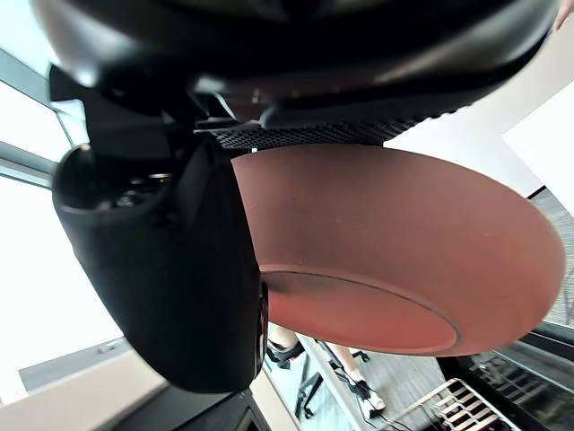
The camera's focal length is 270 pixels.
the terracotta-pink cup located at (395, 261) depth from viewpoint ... 8 centimetres
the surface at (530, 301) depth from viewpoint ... 9 centimetres
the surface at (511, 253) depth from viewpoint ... 9 centimetres
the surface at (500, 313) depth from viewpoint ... 10 centimetres
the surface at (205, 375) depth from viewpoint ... 7 centimetres
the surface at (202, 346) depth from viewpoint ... 6 centimetres
